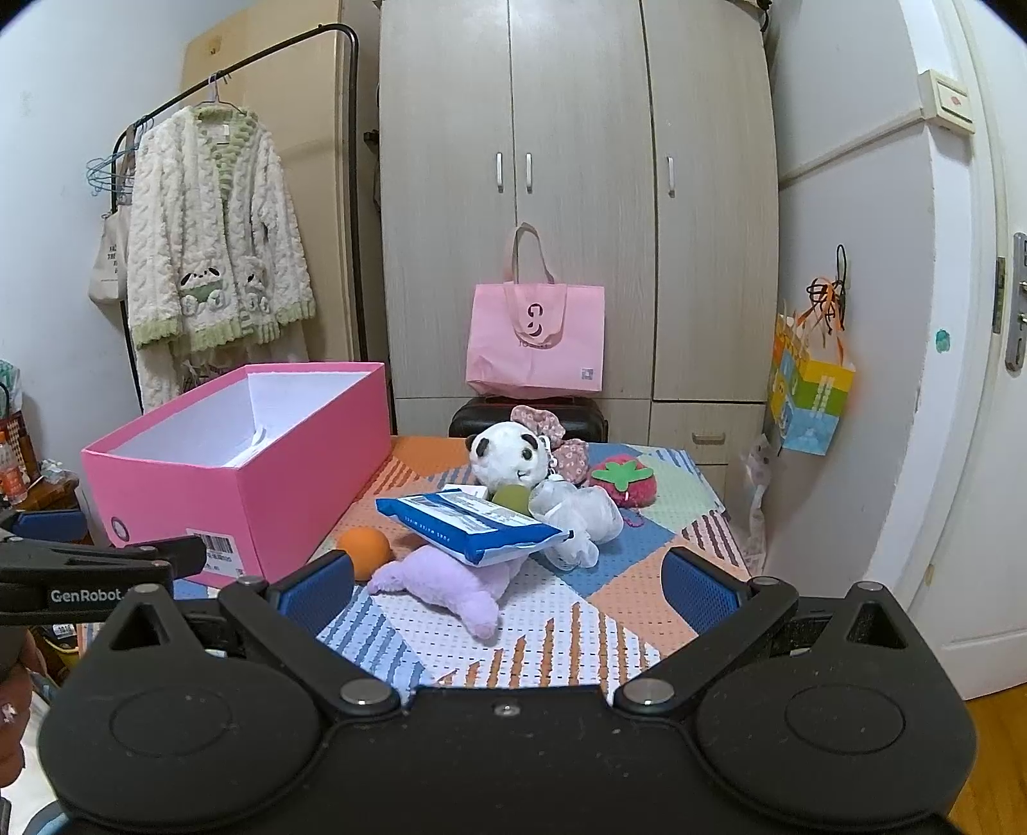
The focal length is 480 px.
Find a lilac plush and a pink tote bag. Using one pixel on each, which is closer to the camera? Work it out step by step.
Lilac plush: pixel (440, 581), depth: about 30.1 cm
Pink tote bag: pixel (536, 337), depth: about 109.5 cm
Depths: 30.1 < 109.5
Closer: lilac plush
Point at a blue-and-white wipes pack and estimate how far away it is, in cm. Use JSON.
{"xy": [472, 528], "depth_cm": 30.5}
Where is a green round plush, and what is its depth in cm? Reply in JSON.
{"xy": [511, 497], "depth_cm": 39.7}
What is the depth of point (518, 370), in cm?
109.7
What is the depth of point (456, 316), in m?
1.208
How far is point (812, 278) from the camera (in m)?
0.914
